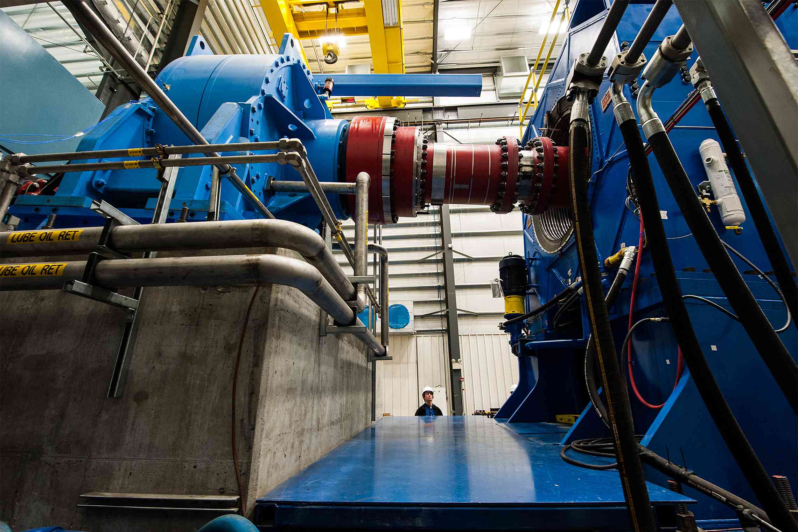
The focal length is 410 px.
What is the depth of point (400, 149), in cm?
422.3
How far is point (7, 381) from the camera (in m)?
2.407
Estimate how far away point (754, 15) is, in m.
1.179
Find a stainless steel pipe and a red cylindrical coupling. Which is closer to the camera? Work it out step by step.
Stainless steel pipe: at (144, 152), depth ≈ 237.3 cm
Red cylindrical coupling: at (372, 162), depth ≈ 414.6 cm
Comparison: 237.3 < 414.6
Closer: stainless steel pipe
